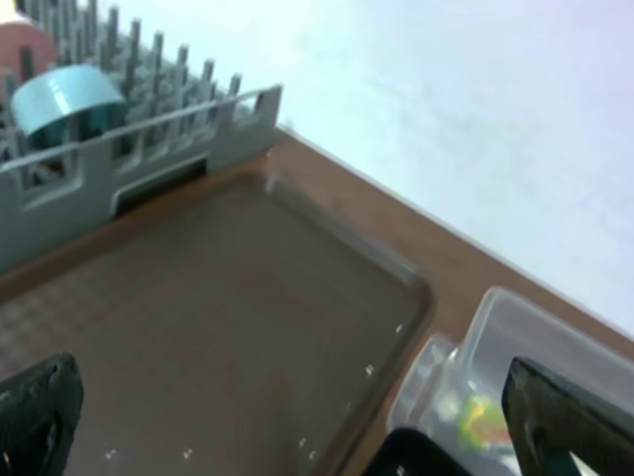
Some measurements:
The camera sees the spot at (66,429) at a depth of 8.6cm.
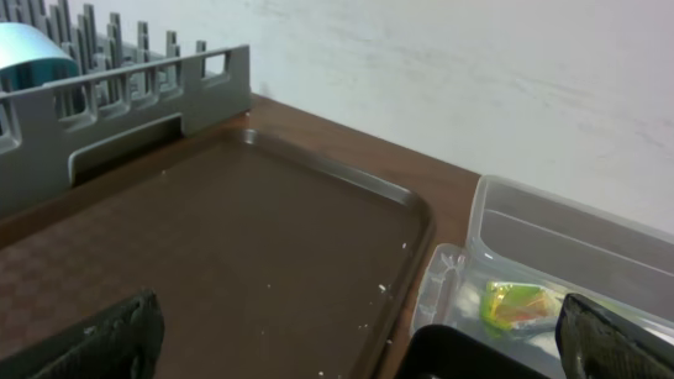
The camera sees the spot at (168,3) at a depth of 70.0cm.
